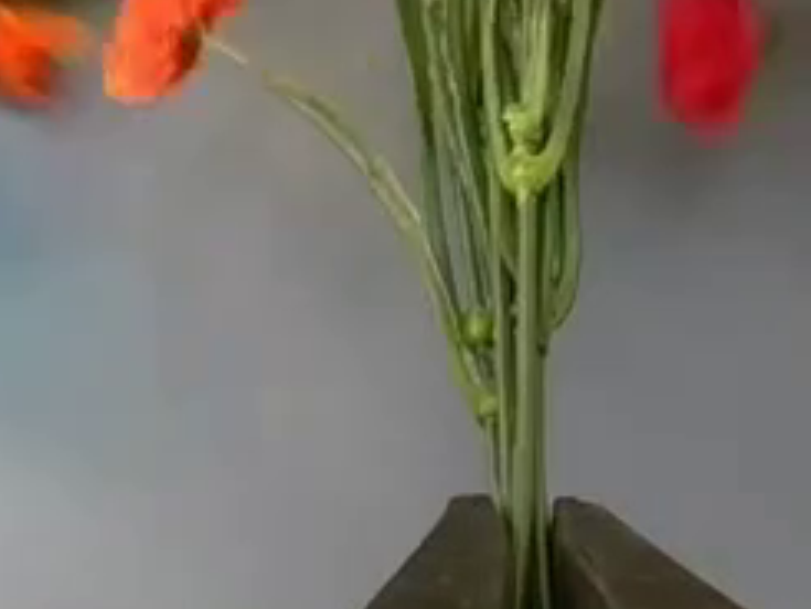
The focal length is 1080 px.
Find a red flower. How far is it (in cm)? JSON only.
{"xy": [710, 21], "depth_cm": 17.5}
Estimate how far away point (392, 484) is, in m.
0.193
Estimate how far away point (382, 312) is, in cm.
21.3
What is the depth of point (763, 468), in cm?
17.8
